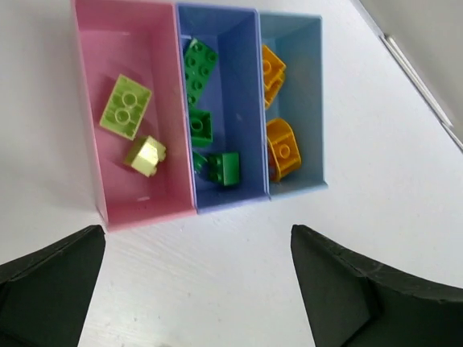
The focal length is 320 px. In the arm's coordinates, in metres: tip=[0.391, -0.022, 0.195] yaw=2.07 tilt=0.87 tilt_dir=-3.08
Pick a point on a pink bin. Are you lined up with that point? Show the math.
Pink bin: at (127, 38)
Spot straight below the gripper: (120, 195)
Offset right in the picture ≈ 0.010 m
Offset up in the picture ≈ 0.146 m
Picture right, in the arm's axes = (cos(yaw), sin(yaw)) = (cos(2.07), sin(2.07)) = (-0.479, 0.878)
Picture up, in the arm's axes = (-sin(yaw), cos(yaw)) = (-0.878, -0.479)
Move = offset right * picture right + offset up * picture up = 0.010 * (-0.479, 0.878) + 0.146 * (-0.878, -0.479) = (-0.133, -0.061) m
New position = tip + move = (0.391, -0.022) + (-0.133, -0.061) = (0.258, -0.083) m
Distance to move = sqrt((-0.133)^2 + (-0.061)^2) = 0.146 m
Lined up (within 0.02 m)? 0.146 >= 0.02, so no
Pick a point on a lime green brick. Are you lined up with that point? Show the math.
Lime green brick: at (126, 109)
Spot straight below the gripper: (120, 195)
Offset right in the picture ≈ 0.002 m
Offset up in the picture ≈ 0.079 m
Picture right, in the arm's axes = (cos(yaw), sin(yaw)) = (cos(2.07), sin(2.07)) = (-0.479, 0.878)
Picture up, in the arm's axes = (-sin(yaw), cos(yaw)) = (-0.878, -0.479)
Move = offset right * picture right + offset up * picture up = 0.002 * (-0.479, 0.878) + 0.079 * (-0.878, -0.479) = (-0.070, -0.036) m
New position = tip + move = (0.391, -0.022) + (-0.070, -0.036) = (0.321, -0.058) m
Distance to move = sqrt((-0.070)^2 + (-0.036)^2) = 0.079 m
Lined up (within 0.02 m)? 0.079 >= 0.02, so no
